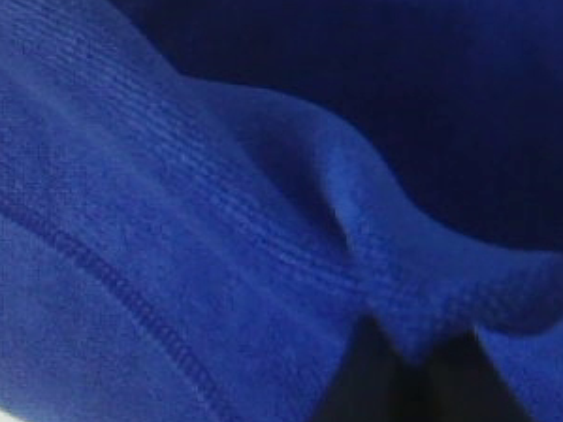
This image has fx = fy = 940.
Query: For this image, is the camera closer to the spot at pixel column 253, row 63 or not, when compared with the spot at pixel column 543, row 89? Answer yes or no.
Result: no
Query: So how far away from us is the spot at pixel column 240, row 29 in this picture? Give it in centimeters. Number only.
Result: 26.8
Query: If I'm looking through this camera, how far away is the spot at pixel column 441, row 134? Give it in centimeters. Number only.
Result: 24.1
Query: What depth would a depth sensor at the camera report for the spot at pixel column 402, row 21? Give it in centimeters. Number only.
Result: 24.4
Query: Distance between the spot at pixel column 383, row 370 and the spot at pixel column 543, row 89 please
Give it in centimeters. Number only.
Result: 14.5
